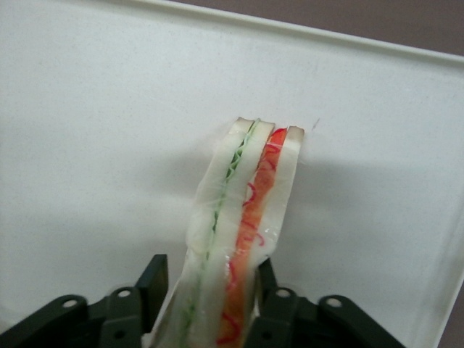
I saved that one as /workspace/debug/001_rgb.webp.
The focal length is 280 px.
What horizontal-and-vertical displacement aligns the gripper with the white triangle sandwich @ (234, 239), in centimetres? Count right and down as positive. 1.3, -2.6
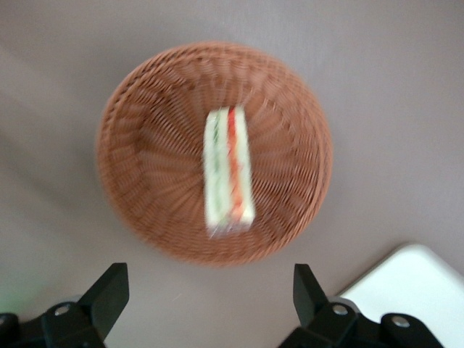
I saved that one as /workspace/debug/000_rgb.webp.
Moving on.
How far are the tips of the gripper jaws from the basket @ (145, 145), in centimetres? 26.8
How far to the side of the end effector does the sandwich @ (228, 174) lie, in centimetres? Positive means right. 0.7
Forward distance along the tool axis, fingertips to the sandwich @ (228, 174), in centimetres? 15.4
